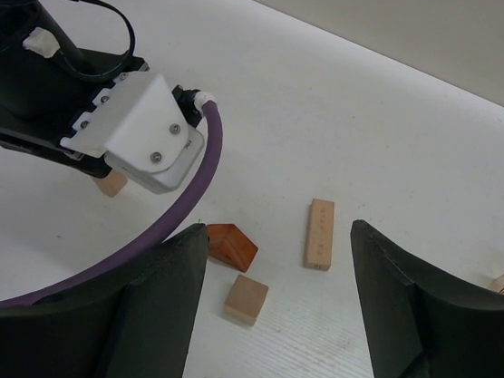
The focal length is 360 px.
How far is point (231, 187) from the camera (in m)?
0.402
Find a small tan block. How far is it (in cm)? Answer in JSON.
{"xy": [247, 297], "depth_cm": 30.9}
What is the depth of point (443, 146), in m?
0.486
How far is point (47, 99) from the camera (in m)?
0.207
